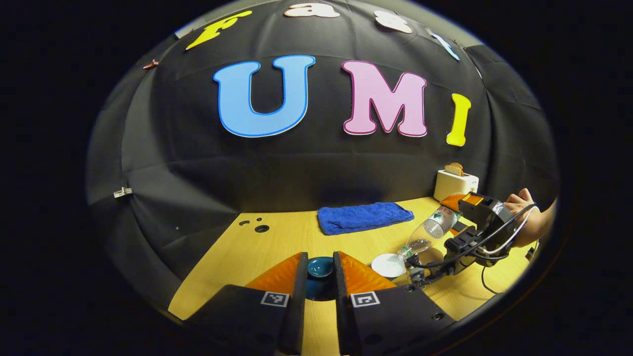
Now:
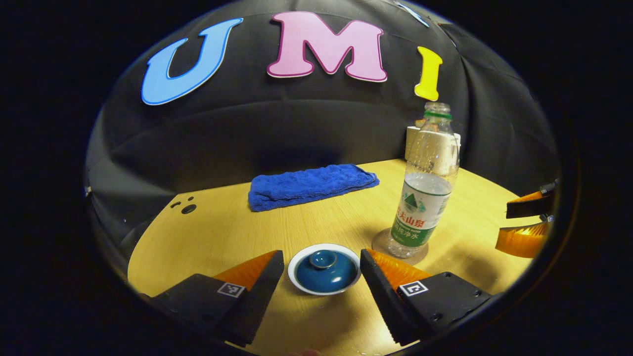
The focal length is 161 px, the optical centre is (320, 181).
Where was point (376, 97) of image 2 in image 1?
[417, 149]
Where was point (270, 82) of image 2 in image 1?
[344, 136]
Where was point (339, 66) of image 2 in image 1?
[394, 124]
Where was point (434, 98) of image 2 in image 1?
[461, 143]
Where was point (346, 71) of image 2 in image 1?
[398, 130]
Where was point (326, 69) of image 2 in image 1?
[384, 128]
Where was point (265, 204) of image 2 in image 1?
[335, 230]
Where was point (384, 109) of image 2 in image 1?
[422, 158]
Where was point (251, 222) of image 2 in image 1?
[326, 243]
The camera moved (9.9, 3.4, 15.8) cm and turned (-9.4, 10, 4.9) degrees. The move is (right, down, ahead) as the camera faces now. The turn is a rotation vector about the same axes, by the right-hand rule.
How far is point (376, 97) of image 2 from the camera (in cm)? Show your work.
In image 1: (417, 149)
Lens distortion: too large to triangulate
Depth by eye ≈ 42.0 cm
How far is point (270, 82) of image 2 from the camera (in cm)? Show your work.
In image 1: (344, 136)
Lens distortion: too large to triangulate
Depth by eye ≈ 31.3 cm
